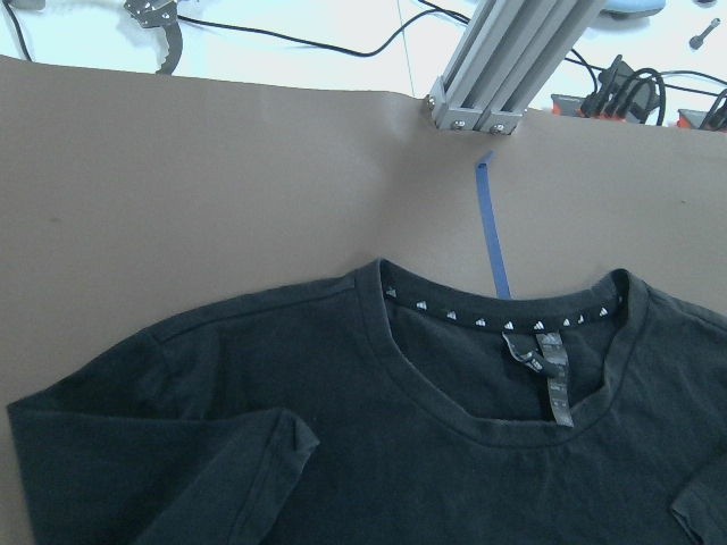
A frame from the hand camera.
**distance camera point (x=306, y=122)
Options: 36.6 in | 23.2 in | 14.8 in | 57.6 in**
14.8 in

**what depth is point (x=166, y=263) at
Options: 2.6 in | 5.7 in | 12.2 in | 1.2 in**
12.2 in

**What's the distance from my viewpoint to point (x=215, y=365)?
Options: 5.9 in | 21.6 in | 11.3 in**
11.3 in

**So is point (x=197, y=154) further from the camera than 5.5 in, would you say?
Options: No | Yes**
Yes

